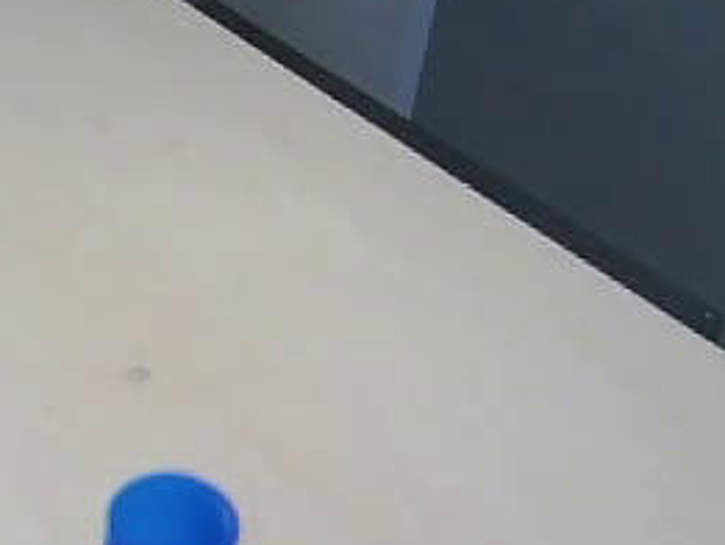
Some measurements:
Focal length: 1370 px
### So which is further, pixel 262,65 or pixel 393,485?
pixel 262,65

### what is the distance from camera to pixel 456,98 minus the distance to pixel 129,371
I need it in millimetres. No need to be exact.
roughly 592 millimetres

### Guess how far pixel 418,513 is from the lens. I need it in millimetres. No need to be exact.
roughly 416 millimetres

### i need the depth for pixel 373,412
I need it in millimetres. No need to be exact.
roughly 452 millimetres

